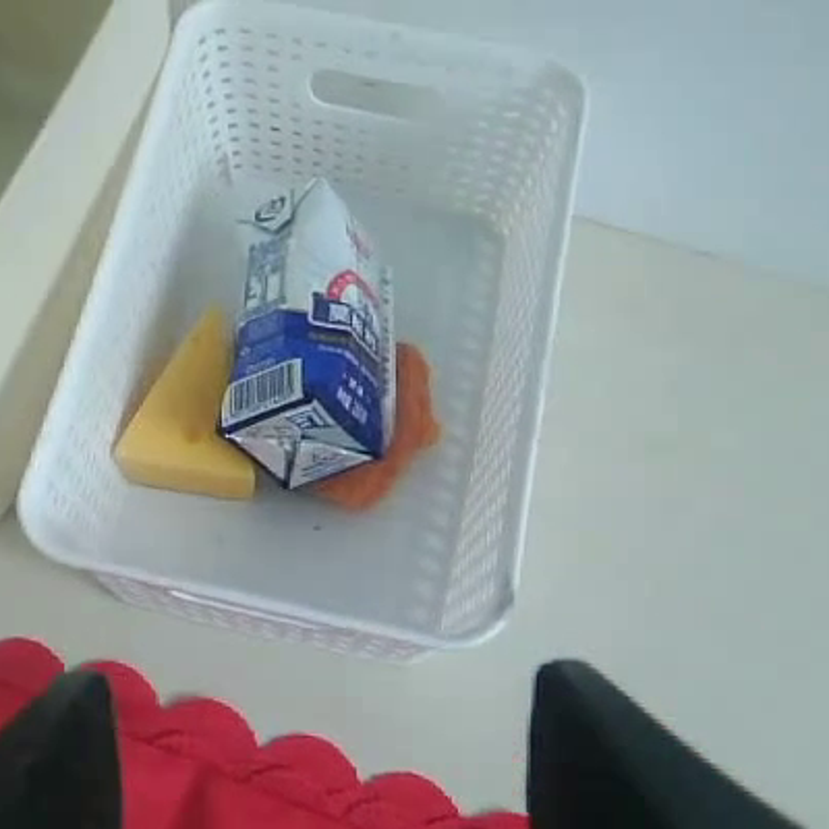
If the gripper moves 57 centimeters in the direction it points, is it still short of the milk carton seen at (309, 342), or not?
No.
Follow the gripper's pointing line: does it get within 2 centimeters of the milk carton?
Yes.
